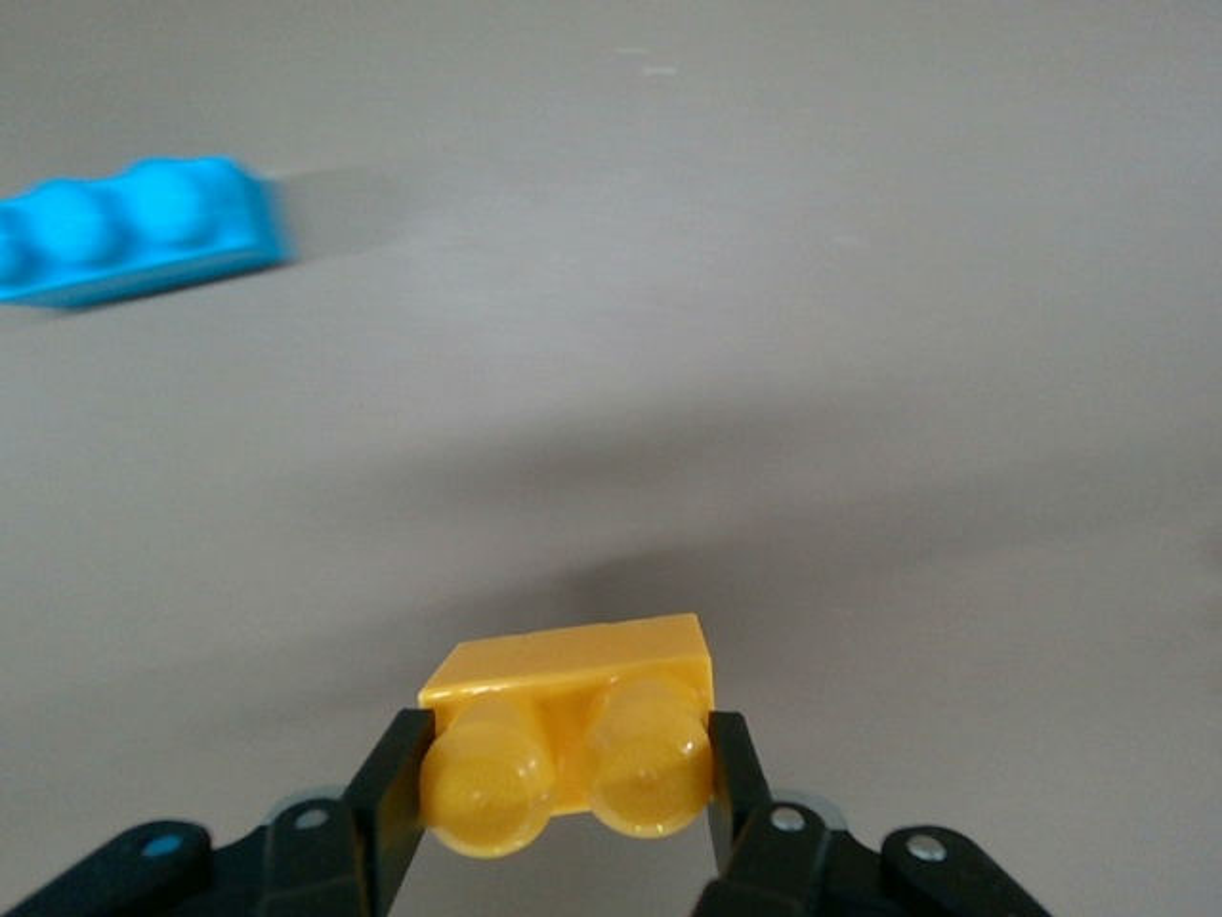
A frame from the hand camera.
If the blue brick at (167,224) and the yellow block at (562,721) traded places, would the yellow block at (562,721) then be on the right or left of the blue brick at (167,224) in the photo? left
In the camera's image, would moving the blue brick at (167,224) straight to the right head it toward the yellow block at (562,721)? yes
